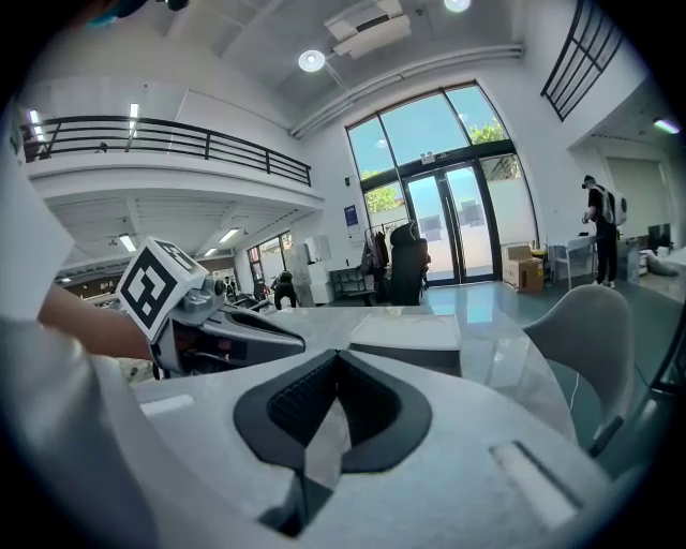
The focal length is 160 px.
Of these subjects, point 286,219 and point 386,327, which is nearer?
point 386,327

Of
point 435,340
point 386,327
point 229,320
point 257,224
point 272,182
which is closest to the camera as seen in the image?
point 229,320

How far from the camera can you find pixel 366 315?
69.2 cm

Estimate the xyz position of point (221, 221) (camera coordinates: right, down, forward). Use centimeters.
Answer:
(-300.8, -124.5, 336.2)

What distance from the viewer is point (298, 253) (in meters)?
4.098

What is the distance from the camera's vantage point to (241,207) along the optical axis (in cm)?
314.8

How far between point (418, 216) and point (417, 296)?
2.849 meters

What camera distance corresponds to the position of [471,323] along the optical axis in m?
0.412

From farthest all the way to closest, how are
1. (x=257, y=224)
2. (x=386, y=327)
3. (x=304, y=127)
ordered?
(x=257, y=224) > (x=304, y=127) > (x=386, y=327)

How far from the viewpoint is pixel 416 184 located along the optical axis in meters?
3.133

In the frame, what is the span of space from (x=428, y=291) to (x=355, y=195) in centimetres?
266.7

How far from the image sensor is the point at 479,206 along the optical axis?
253.9 cm

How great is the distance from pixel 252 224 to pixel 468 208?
18.275 feet

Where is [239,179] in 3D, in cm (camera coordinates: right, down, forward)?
(-180.4, -160.9, 232.0)

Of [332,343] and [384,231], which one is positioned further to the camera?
[384,231]

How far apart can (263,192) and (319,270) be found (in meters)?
2.053

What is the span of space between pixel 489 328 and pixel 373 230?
337.3 cm

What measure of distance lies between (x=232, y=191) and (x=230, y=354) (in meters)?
3.063

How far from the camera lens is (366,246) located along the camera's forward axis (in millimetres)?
3442

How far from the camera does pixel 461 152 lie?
7.932ft

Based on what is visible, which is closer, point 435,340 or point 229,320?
point 229,320

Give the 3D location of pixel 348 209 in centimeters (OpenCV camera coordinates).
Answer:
(13.8, -145.9, 365.6)

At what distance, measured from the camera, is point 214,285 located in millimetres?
155
